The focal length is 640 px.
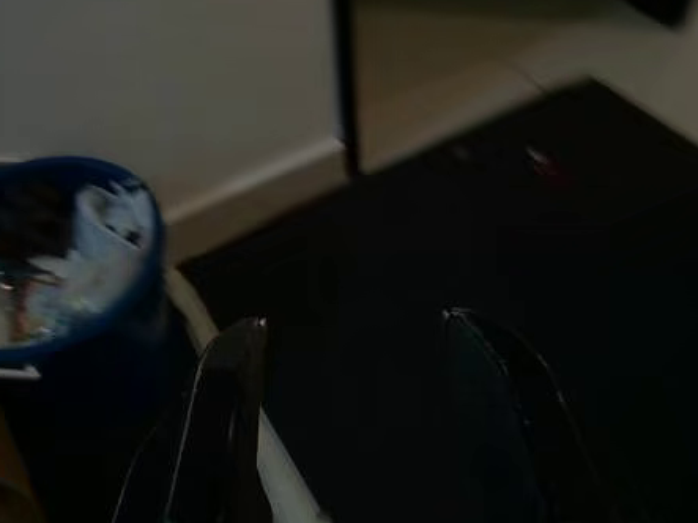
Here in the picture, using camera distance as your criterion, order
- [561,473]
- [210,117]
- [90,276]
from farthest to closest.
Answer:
1. [210,117]
2. [90,276]
3. [561,473]

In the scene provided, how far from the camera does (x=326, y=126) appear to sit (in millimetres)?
983

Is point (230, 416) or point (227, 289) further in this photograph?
point (227, 289)

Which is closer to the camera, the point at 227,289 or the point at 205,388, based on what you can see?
the point at 205,388

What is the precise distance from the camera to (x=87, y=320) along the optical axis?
0.643m

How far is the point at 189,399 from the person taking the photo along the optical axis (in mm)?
81

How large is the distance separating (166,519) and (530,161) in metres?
1.078

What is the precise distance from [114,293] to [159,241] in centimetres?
7.6

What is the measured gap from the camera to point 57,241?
2.427 feet

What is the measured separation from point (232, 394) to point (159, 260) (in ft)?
2.103

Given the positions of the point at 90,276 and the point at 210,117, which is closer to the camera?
the point at 90,276

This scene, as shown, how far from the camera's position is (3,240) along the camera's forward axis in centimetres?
72.3

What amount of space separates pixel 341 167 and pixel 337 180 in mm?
26

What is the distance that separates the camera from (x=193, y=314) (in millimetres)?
921

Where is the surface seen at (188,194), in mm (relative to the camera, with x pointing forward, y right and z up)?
(934, -239, 99)

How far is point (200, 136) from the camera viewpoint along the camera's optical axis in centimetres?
87.8

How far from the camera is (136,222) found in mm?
709

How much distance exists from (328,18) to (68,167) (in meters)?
0.396

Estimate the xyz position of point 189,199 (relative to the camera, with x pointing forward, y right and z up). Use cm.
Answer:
(94.1, -23.8, 9.3)

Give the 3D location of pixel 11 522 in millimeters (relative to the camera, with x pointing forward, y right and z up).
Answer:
(652, -353, -273)

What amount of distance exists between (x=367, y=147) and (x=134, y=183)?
493mm

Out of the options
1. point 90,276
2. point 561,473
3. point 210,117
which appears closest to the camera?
point 561,473

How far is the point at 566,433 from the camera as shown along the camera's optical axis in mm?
77
